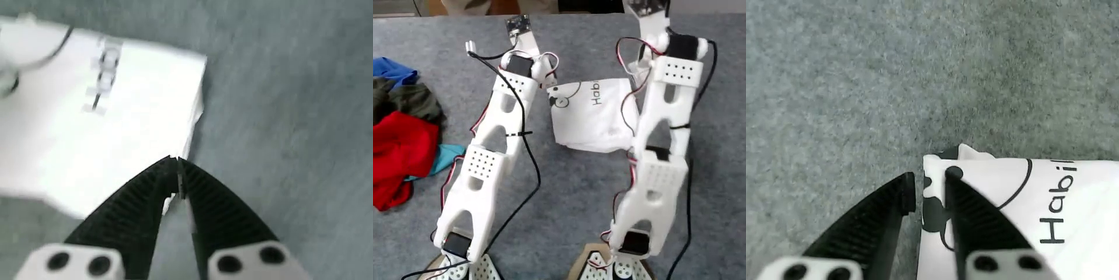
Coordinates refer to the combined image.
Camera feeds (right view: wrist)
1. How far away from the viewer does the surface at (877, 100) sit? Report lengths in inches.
About 7.3 in.
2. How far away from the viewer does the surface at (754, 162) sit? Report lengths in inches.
About 6.6 in.
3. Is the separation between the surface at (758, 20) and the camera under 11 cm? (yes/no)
No.
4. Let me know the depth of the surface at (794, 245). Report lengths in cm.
About 16.9 cm.
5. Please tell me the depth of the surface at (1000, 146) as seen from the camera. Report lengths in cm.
About 20.7 cm.
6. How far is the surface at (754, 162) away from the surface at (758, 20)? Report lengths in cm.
About 8.9 cm.
